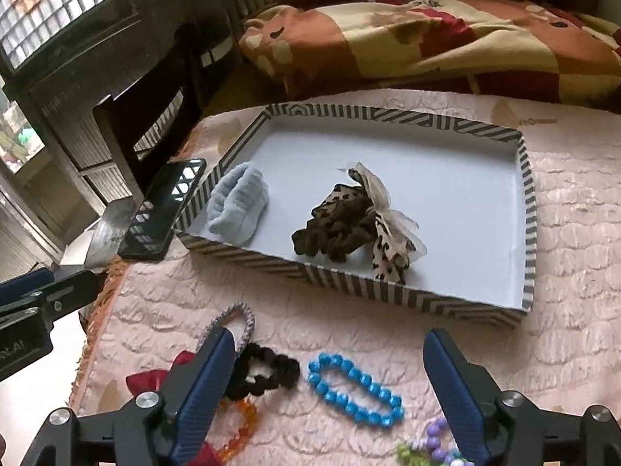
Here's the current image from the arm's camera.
Question: If the red bow should be pushed away from the black scrunchie at (268, 372), do the fingers go on its left or right side in the camera image?
Answer: right

Question: Which direction, right or left, must x grow across the image so that the red bow gets a larger x than the black scrunchie at (268, 372)?
Answer: left

Question: If air were blown at the black phone from the outside inward toward the photo's middle, which way would the black phone be pushed, right or left?
Answer: right

Question: Imagine walking toward the camera from a point far beyond both objects along its line of sight. Which would you reach second, the black scrunchie at (268, 372) or the black phone?
Answer: the black scrunchie

Question: Suppose a radar at the camera lens pinged once. Would the echo off the black phone arrive before the echo off the red bow?
Answer: no

